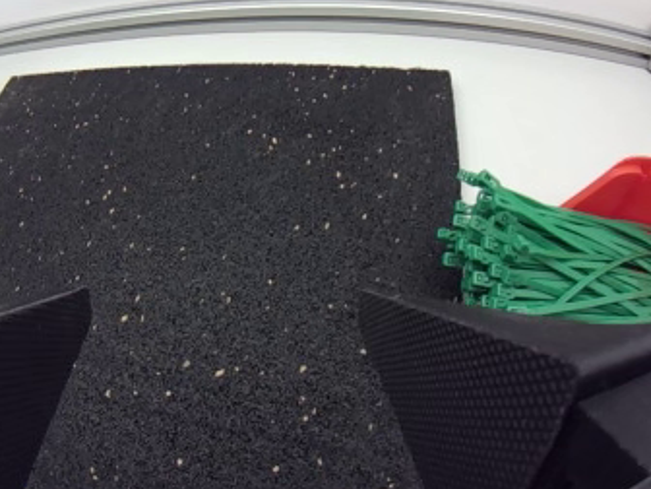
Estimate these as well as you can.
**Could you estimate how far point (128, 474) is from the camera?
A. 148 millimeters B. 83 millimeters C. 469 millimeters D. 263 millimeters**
D

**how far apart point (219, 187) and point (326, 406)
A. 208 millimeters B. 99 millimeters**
A

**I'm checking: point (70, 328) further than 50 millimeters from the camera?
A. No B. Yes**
B

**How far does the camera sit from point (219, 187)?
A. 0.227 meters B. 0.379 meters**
B

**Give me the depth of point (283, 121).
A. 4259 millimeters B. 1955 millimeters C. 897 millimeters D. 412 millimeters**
D

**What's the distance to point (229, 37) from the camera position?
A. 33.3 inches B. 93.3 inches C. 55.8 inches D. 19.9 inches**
D

